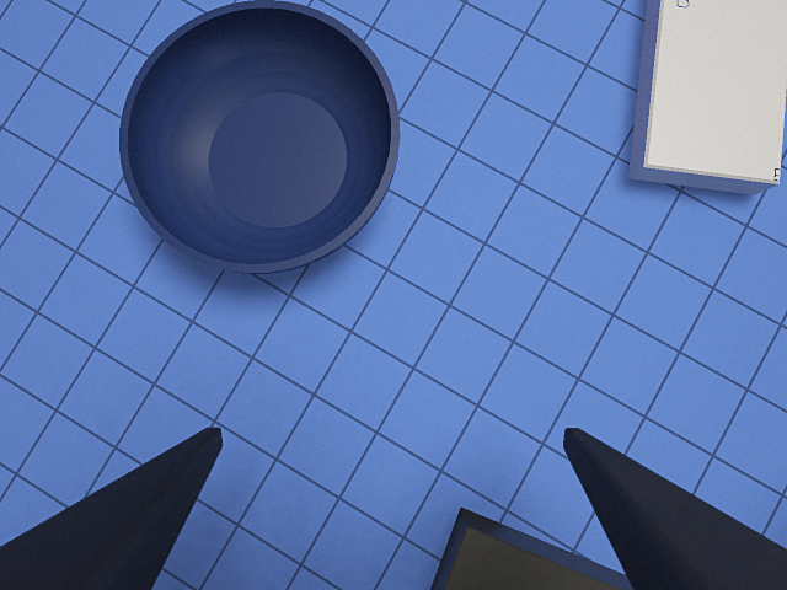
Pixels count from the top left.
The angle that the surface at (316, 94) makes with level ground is 30 deg.
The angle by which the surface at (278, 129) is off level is 0 deg.
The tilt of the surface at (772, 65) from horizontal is 0 deg.
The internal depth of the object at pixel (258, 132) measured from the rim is 2.1cm.
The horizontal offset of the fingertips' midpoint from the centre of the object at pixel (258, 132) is 9.0cm.
